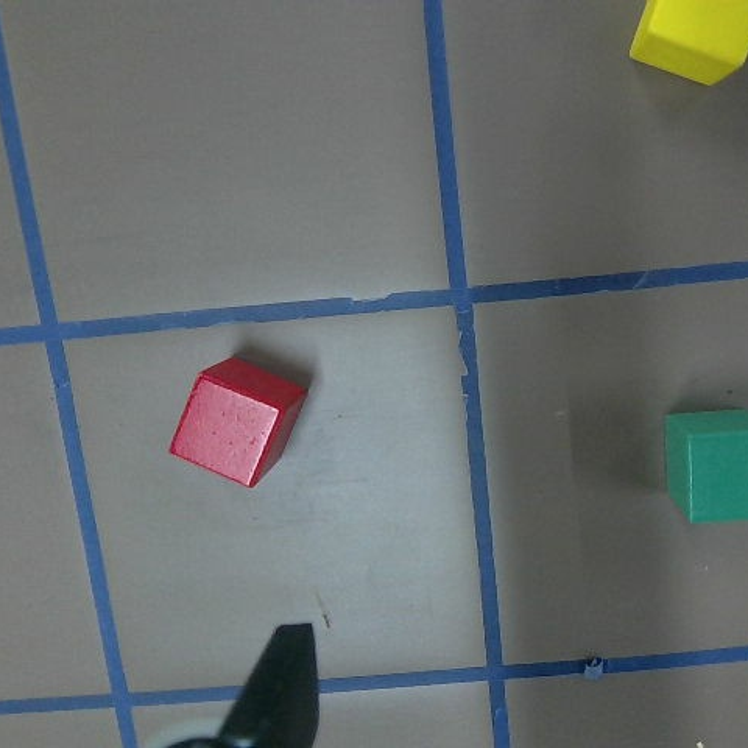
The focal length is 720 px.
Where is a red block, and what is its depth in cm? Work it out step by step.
Position in the image: (240, 413)
Edges: (215, 471), (260, 368)
Apparent size = √((260 - 215)² + (471 - 368)²) = 112 px
True size ≈ 6.4 cm
Depth = focal length × true size / apparent size = 720 × 6.4 / 112 = 41.1 cm
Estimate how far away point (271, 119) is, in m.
0.40
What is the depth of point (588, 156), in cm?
40.0
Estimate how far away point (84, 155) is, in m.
0.40
